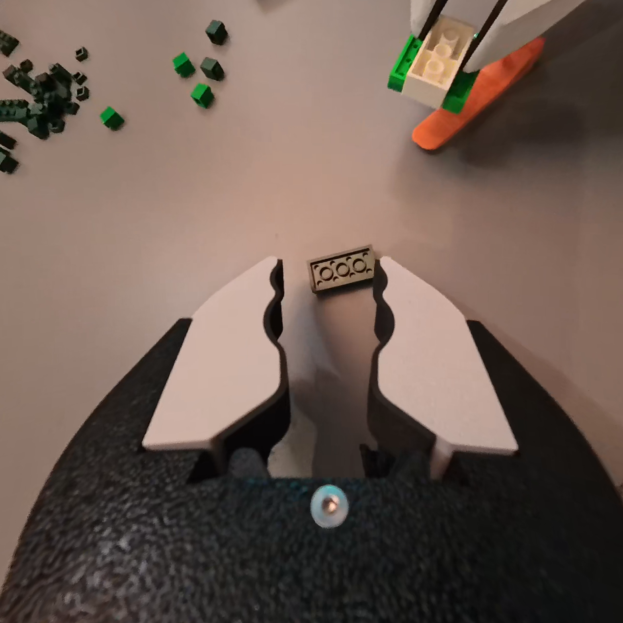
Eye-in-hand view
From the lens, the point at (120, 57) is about 219 millimetres away.
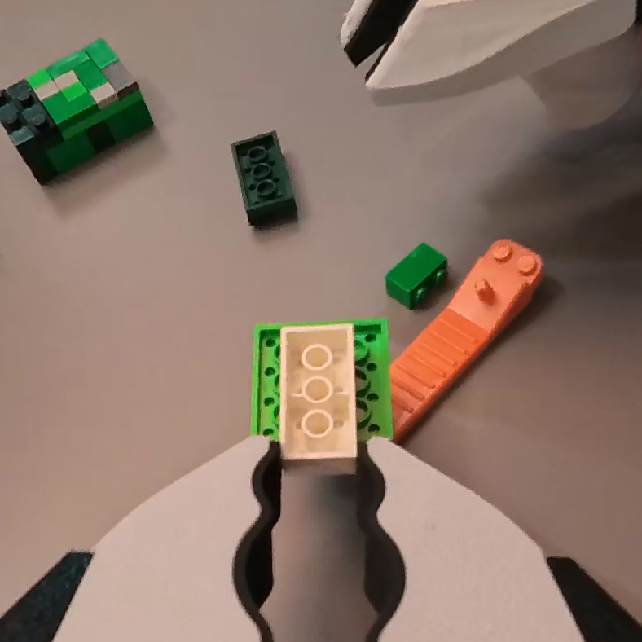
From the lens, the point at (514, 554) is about 90 millimetres away.
